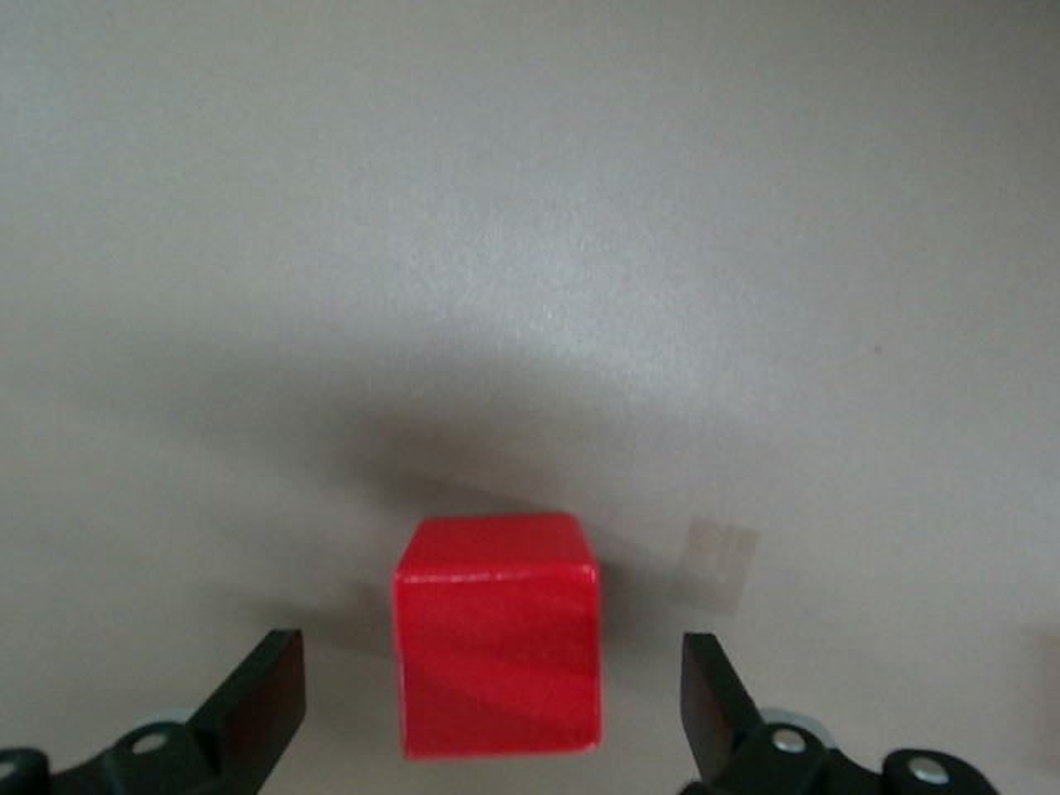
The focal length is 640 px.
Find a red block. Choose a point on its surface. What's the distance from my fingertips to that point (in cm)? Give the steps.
Where the fingertips would meet: pixel (494, 647), depth ≈ 16.4 cm
Red block: pixel (494, 592), depth ≈ 14.7 cm
Forward = object depth - fingertip depth = 14.7 - 16.4 = -1.7 cm
Right of the fingertips ≈ 0.1 cm
Down from the fingertips ≈ -1.9 cm
Straight-line distance = √(forward² + right² + down²) = √((-1.7)² + 0.1² + (-1.9)²) = 2.6 cm
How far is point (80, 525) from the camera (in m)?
0.190
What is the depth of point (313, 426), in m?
0.191
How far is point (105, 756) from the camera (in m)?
0.101
